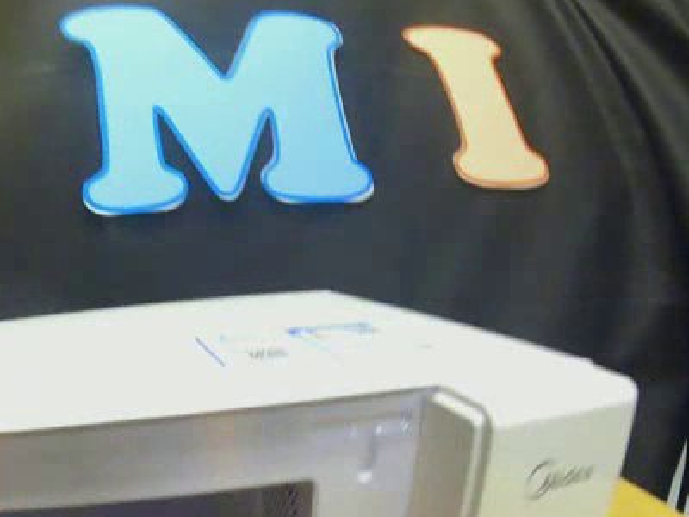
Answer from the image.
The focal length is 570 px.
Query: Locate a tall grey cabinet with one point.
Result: tall grey cabinet not found
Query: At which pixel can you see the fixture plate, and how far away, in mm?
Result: not in this picture
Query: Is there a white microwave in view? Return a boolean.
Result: true
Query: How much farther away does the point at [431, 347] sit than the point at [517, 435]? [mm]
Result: about 86 millimetres
